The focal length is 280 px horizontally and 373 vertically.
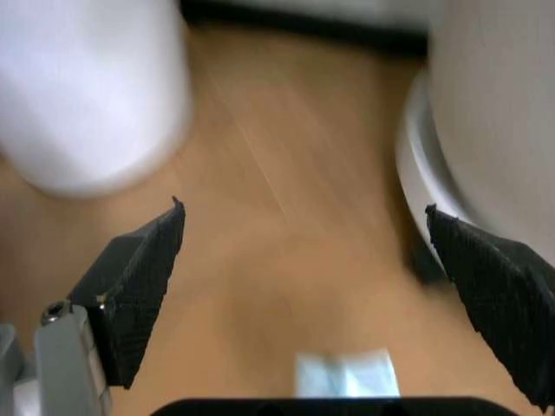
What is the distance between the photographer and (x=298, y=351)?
1.071ft

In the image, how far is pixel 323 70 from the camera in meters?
0.59

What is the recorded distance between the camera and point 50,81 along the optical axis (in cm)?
36.5

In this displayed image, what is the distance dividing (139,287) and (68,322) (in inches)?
0.82

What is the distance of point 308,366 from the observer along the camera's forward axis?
1.026 feet

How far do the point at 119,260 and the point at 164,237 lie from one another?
19 millimetres

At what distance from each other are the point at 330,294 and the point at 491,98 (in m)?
0.23

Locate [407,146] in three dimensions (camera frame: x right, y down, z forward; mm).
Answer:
(168, -61, 347)

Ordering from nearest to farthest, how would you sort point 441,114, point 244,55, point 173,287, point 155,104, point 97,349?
point 97,349 < point 441,114 < point 173,287 < point 155,104 < point 244,55

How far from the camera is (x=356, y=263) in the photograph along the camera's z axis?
1.235 ft

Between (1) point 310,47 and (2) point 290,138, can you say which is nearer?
(2) point 290,138

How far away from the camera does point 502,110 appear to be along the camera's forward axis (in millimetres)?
229

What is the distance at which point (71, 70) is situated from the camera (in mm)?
370

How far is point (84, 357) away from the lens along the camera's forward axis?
60mm

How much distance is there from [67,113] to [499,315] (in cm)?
49.6

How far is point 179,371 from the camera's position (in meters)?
0.32

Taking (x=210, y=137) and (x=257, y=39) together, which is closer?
(x=210, y=137)

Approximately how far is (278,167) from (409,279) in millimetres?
230

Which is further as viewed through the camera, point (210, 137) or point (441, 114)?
point (210, 137)

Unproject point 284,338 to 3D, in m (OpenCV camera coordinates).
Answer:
(0.014, 0.115, 0.334)

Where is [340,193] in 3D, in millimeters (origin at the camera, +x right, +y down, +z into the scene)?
(104, -20, 433)

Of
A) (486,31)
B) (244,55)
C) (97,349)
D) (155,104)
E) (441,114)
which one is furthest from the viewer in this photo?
(244,55)

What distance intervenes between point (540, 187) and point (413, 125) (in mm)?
148
